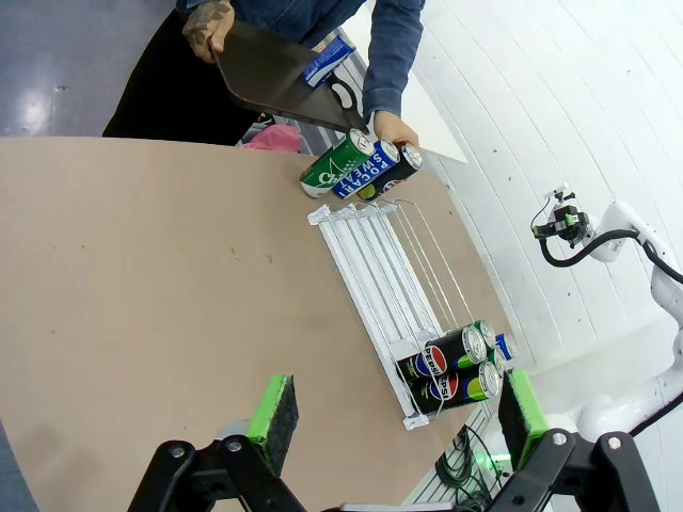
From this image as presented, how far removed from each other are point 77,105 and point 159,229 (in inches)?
57.57

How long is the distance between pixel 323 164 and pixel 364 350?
0.294 meters

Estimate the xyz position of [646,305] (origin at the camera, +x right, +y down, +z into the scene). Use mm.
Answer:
(1492, 220, 1465)

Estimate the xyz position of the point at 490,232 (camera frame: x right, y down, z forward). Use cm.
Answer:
(79.2, -15.2, 194.8)

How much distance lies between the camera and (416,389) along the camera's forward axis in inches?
22.90

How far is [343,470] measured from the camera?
1.467 ft

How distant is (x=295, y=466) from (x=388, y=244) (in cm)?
46.1

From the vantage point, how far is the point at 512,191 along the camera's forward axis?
72.48 inches

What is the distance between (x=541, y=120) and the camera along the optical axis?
166.8cm

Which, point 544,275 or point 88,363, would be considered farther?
point 544,275

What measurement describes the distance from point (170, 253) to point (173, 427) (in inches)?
7.48

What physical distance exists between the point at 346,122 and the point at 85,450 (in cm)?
70.3

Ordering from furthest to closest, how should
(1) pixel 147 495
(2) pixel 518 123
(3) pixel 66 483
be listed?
(2) pixel 518 123, (3) pixel 66 483, (1) pixel 147 495

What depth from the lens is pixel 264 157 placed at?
59.7cm

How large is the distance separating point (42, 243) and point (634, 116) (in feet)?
6.889

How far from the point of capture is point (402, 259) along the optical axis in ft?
2.494

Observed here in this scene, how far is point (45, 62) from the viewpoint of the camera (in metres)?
1.238

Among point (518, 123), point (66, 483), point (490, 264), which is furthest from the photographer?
point (490, 264)

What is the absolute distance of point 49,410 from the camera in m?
0.246

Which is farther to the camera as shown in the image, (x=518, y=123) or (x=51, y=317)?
(x=518, y=123)

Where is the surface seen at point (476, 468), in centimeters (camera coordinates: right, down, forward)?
(37.0, 56.9, 90.8)

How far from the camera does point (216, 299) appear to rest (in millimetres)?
429
